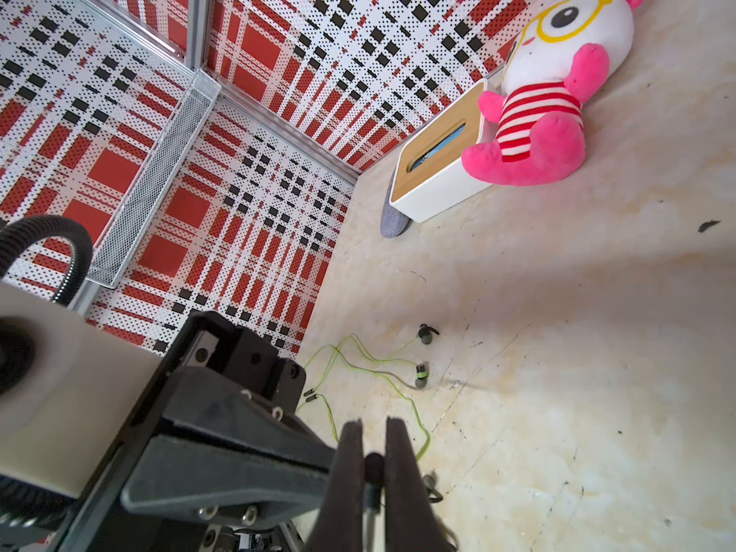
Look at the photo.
Prompt: Check whether the distance from the camera to pixel <378, 378> exceeds 200 millimetres. (yes/no)
Response: Yes.

Prompt: How long would a straight line from pixel <682, 358> to the small black earphone plug near <374, 466> be?
Response: Roughly 227 millimetres.

Prompt: the depth at the small black earphone plug near <374, 466>?
Response: Roughly 84 millimetres.

